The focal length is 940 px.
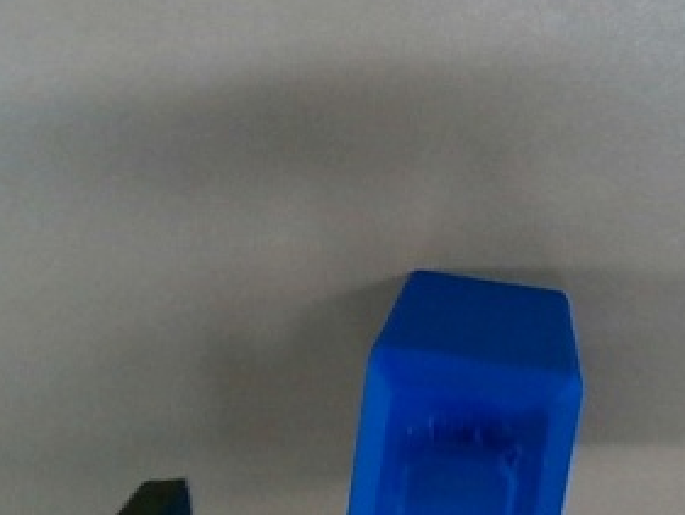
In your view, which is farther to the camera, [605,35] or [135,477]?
[135,477]

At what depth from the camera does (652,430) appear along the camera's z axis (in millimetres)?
262

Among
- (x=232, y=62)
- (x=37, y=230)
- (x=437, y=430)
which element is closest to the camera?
(x=437, y=430)

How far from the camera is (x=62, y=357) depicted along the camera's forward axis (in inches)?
11.45

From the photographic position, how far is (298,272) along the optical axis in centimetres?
27.2

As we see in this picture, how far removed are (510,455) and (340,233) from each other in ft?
0.295

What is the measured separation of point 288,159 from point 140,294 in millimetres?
58

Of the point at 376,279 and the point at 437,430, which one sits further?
the point at 376,279

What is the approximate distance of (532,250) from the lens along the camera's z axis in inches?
10.17

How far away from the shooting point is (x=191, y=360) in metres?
0.284

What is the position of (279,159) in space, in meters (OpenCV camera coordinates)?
(-0.017, -0.027, 0.267)

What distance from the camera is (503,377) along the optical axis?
20.0 centimetres

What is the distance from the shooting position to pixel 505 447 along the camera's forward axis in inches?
7.94

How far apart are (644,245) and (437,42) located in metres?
0.080

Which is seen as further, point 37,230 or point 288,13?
point 37,230

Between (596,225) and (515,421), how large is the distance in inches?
2.97

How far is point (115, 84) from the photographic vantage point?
0.271 metres

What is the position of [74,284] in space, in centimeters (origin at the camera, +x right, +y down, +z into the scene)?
(-7.4, 0.7, 28.6)

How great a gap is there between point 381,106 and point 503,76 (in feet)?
0.113

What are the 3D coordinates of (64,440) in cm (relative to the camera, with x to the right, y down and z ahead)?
(-7.8, 5.2, 29.6)

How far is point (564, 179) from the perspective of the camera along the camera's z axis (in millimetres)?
252

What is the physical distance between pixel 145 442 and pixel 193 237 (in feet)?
0.205

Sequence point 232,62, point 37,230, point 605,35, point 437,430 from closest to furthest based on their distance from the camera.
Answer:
point 437,430 → point 605,35 → point 232,62 → point 37,230
